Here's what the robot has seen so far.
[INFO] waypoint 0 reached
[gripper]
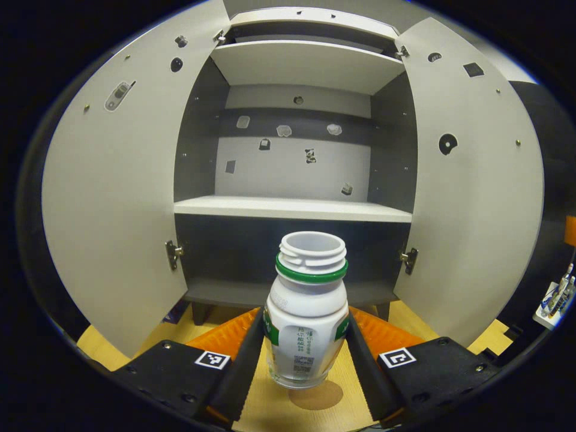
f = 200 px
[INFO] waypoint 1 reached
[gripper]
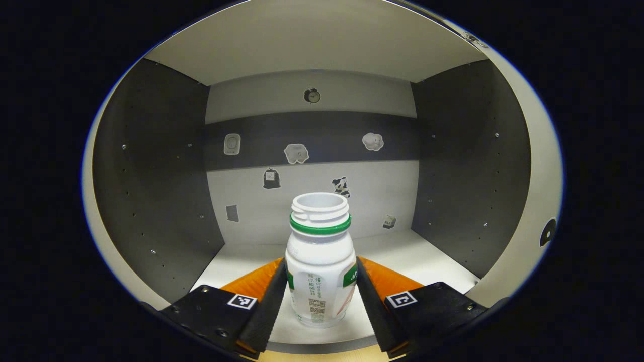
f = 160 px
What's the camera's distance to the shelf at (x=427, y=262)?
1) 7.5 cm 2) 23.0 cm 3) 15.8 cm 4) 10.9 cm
2
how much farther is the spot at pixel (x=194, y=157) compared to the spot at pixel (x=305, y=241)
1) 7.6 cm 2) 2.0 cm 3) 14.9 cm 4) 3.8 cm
3
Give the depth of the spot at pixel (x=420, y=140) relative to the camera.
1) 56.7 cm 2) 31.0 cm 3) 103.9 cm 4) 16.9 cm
2
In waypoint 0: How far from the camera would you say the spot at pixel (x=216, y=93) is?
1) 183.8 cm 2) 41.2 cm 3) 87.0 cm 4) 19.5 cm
2
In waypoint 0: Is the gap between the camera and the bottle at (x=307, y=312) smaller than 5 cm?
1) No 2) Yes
1
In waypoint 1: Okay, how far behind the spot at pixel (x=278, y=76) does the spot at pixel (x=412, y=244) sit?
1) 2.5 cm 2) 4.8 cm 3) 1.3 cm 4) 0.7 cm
2
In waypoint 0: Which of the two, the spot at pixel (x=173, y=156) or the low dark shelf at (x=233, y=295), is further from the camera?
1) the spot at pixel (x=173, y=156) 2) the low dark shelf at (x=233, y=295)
2
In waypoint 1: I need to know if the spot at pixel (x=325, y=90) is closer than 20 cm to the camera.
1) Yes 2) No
2
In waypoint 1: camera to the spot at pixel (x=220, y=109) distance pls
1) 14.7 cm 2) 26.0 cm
2
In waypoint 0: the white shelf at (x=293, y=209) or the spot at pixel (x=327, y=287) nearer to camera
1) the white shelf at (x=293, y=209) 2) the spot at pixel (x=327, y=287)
2
